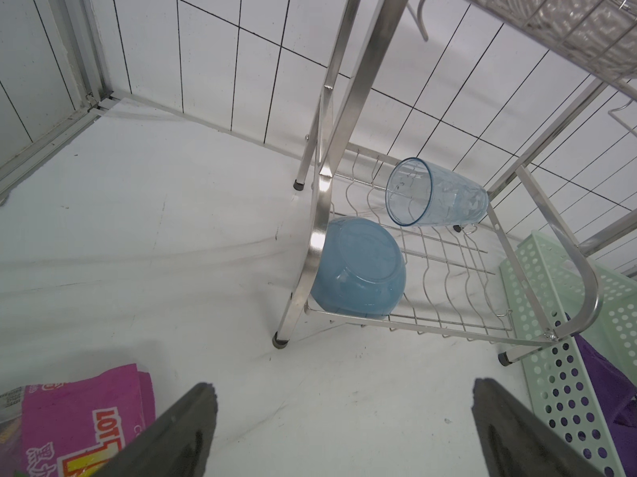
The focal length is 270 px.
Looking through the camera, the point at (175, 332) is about 26 cm away.
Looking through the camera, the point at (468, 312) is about 38 cm away.
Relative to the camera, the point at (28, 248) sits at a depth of 26 cm.
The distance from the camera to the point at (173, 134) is 41 cm.
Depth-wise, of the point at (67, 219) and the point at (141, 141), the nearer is the point at (67, 219).
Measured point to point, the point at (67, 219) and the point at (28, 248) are 4 cm apart.
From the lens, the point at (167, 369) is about 24 cm away.
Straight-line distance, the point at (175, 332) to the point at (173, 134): 29 cm.
